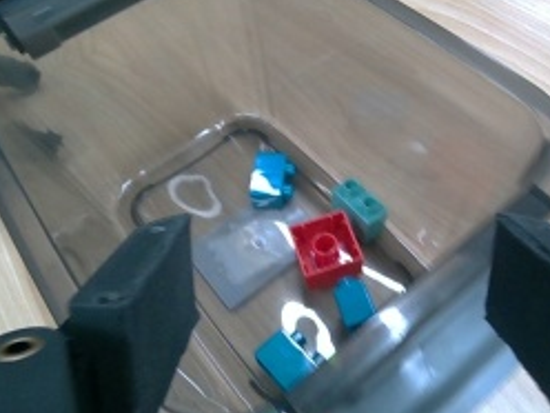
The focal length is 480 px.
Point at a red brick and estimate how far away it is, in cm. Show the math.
Pixel: (329, 249)
Edge pixels: (316, 219), (338, 280)
Size in the image = sqrt((338 - 316)^2 + (280 - 219)^2) = 65 px
Actual size: about 3.4 cm
Distance = focal length * actual size / size in the image = 480 * 3.4 / 65 = 25.1 cm
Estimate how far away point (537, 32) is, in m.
0.36
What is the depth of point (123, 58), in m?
0.27
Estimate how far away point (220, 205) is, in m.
0.30
